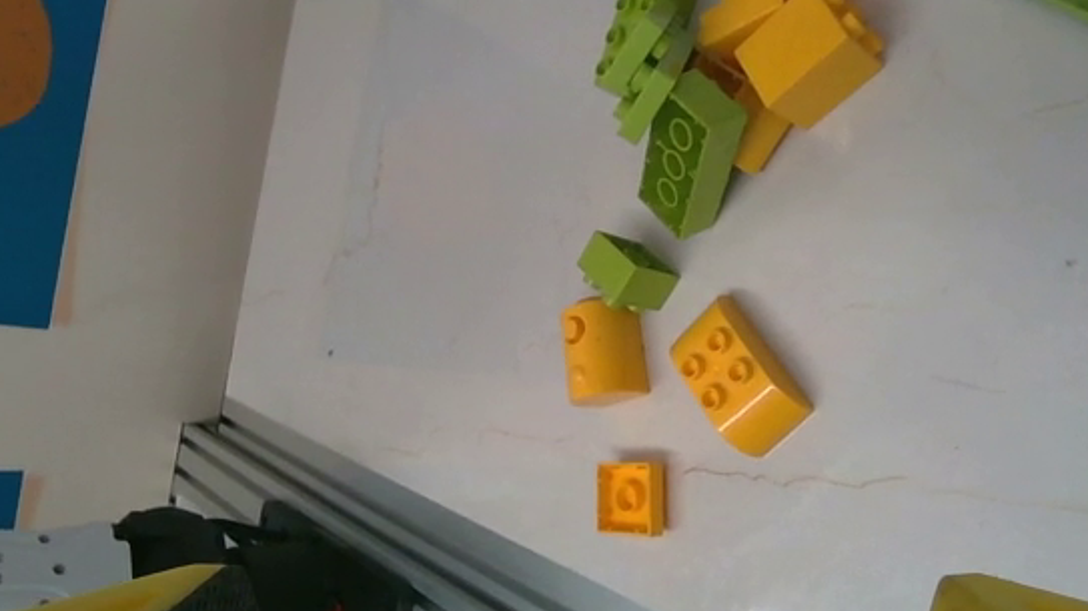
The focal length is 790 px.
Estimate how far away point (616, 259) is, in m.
0.35
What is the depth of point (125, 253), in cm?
70.5
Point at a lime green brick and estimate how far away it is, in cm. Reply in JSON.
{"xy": [632, 279], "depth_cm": 34.1}
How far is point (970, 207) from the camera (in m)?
0.27
